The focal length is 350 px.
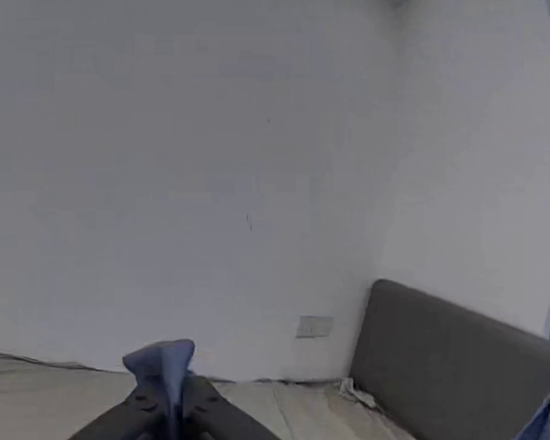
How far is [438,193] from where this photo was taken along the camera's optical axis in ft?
4.722

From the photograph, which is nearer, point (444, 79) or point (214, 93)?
point (214, 93)

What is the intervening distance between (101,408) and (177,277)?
0.530m

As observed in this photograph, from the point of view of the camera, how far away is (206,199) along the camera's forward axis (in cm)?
121.6

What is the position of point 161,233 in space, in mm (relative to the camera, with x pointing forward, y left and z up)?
(1157, 393, -45)

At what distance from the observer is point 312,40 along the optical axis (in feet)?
4.435

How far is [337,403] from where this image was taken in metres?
1.288

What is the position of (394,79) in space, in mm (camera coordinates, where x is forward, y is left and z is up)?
(1547, -603, 653)

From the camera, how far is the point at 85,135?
1017 millimetres

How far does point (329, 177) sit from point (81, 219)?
0.971 meters

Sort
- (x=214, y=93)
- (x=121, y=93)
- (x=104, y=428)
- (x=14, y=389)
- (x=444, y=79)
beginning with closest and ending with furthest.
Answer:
(x=104, y=428), (x=14, y=389), (x=121, y=93), (x=214, y=93), (x=444, y=79)

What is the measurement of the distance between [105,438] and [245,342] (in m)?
1.344

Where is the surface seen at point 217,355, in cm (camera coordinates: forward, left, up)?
(129.1, 21.0, -53.6)

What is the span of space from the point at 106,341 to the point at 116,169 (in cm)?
63.7

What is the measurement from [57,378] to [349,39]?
1.812 m

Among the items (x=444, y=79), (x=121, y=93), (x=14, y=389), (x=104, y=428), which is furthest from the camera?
(x=444, y=79)

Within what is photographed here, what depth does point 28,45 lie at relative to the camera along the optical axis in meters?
0.892

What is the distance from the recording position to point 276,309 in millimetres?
1377

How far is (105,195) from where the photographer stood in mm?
1063

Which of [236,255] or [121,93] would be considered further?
[236,255]

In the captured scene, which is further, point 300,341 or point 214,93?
point 300,341

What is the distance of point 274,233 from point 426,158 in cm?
88.8

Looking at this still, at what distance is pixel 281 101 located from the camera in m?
1.310
